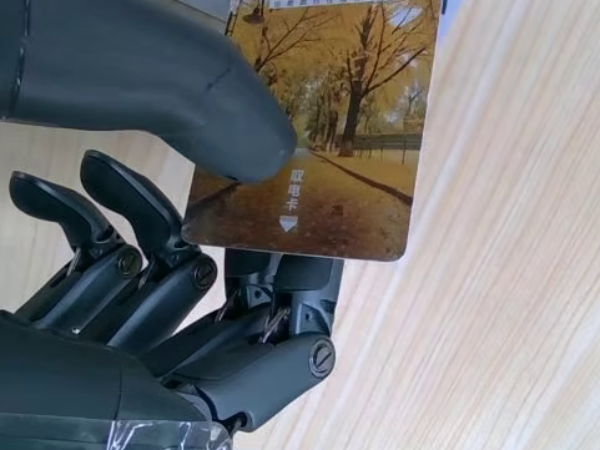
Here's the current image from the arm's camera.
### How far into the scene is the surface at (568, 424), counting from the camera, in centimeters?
Roughly 29.4 cm.

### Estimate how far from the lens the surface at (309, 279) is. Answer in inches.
4.9 in from the camera.

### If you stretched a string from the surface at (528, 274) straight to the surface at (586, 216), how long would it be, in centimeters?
Close to 3.6 cm.

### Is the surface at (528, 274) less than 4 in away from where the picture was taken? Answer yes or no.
no

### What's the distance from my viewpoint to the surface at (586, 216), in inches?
Maybe 9.4 in.

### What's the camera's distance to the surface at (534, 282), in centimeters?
Approximately 24.8 cm.

